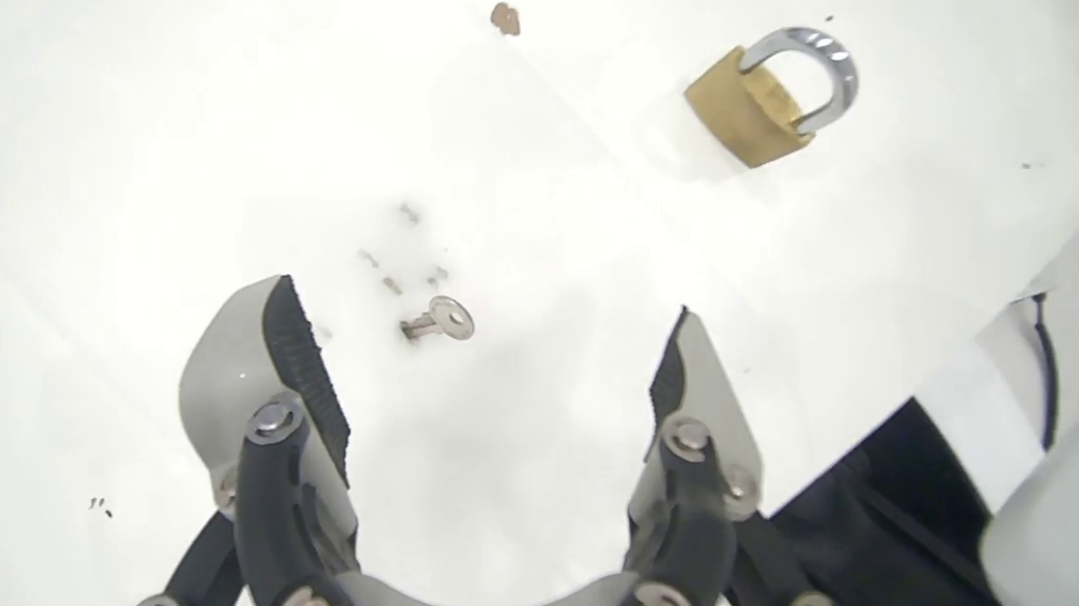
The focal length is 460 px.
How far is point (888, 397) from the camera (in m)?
0.21
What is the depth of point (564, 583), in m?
0.20
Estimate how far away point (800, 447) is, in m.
0.21
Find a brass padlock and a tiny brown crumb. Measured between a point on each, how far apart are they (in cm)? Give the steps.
Brass padlock: at (740, 100), depth ≈ 17.0 cm
Tiny brown crumb: at (503, 15), depth ≈ 18.4 cm
Difference across the image ≈ 9.8 cm
Depth difference = 18.4 - 17.0 = 1.4 cm
Straight-line distance = sqrt(difference across the image^2 + depth difference^2) = sqrt(9.8^2 + 1.4^2) = 9.9 cm
